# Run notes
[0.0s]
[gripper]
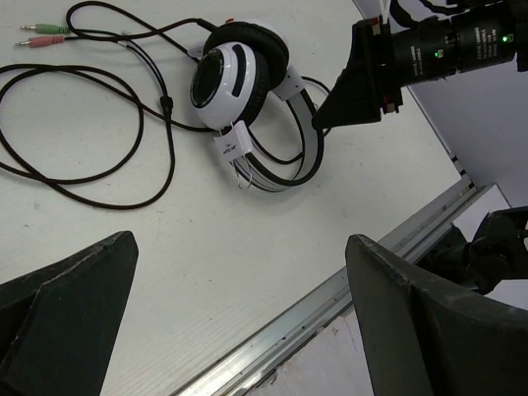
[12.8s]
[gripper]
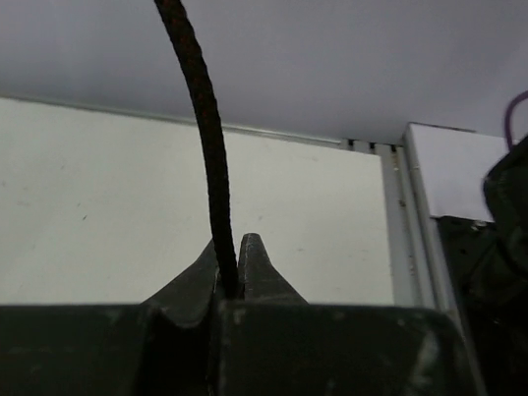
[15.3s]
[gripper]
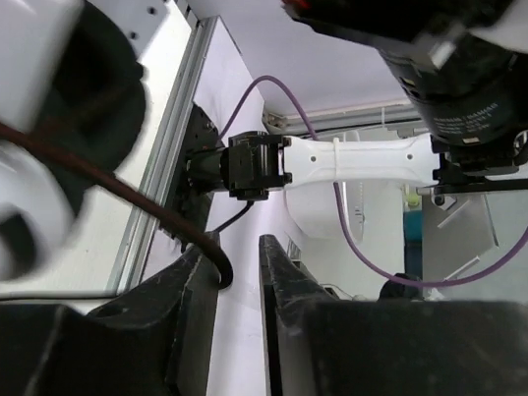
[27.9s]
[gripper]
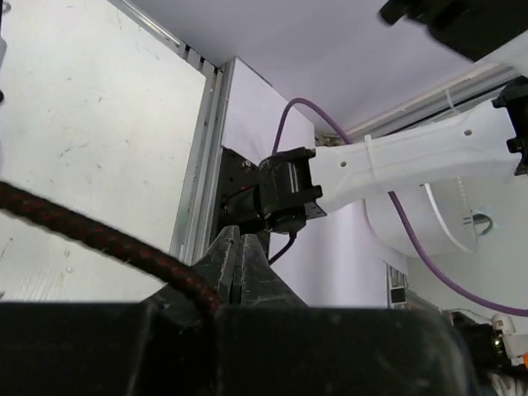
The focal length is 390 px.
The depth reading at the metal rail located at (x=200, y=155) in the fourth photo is 53 centimetres.
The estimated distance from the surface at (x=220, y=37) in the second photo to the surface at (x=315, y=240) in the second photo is 30 centimetres.
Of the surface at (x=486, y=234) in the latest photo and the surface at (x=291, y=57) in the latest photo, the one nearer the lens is the surface at (x=291, y=57) in the latest photo.
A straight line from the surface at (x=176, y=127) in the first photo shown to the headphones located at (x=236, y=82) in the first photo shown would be 9 centimetres long.
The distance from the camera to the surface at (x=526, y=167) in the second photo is 25 centimetres.
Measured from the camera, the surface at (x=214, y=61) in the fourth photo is 65 centimetres away.
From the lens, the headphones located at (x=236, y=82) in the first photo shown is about 39 centimetres away.
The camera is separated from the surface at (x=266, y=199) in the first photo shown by 46 centimetres.
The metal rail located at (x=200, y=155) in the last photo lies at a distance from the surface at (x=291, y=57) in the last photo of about 25 centimetres.
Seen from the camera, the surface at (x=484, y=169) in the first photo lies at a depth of 75 centimetres.
